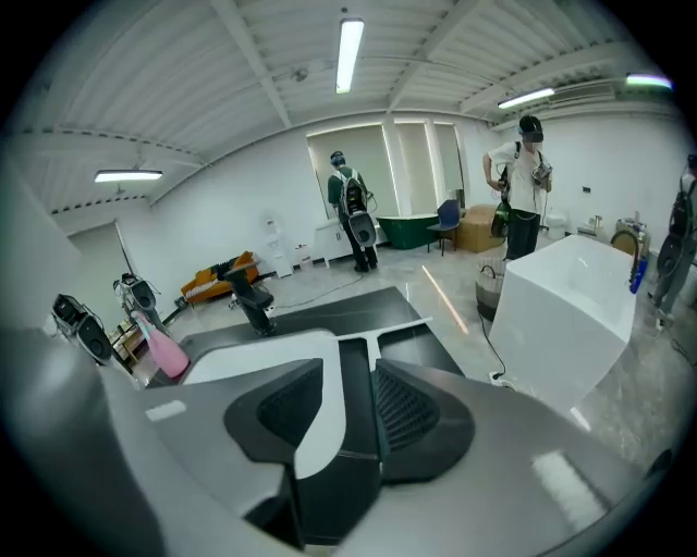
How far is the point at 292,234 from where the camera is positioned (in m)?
3.141

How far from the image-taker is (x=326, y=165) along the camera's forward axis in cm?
278.9

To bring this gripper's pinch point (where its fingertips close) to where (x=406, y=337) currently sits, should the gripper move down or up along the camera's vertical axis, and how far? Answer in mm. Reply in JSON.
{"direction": "down", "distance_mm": 64}

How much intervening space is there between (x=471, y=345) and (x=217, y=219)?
4342 millimetres

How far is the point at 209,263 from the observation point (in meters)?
3.081

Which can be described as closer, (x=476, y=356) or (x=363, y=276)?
(x=476, y=356)

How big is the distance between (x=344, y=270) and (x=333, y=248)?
46.8cm

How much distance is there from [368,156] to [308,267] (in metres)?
2.542

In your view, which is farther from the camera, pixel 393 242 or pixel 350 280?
pixel 393 242

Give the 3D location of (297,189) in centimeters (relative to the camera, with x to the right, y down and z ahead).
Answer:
(-95.7, -167.8, 284.3)

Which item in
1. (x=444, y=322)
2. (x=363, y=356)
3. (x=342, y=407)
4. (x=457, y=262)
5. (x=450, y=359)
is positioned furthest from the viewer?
(x=457, y=262)

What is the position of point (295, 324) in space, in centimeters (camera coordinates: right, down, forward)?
(-14.2, 12.7, 42.4)

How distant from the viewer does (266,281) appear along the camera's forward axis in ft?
10.469

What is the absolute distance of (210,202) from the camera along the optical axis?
102.66 inches

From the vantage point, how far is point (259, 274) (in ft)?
11.060

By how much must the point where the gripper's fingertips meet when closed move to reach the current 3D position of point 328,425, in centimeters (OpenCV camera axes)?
(-2.1, 15.6, 7.8)

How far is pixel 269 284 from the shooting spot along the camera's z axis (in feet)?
9.775

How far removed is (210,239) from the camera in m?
2.888

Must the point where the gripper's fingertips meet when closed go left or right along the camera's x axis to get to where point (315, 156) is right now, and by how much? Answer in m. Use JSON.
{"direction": "left", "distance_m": 0.619}

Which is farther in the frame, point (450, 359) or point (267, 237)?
point (267, 237)

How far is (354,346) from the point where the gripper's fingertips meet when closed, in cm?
22.4

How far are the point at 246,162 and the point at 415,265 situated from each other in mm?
3553

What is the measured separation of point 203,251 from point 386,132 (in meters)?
4.615

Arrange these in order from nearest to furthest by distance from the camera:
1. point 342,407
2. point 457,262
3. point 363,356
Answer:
1. point 342,407
2. point 363,356
3. point 457,262

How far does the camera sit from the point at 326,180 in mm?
2895

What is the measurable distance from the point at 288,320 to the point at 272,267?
3250 millimetres

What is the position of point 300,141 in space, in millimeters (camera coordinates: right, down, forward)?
(-899, -2547, 2496)
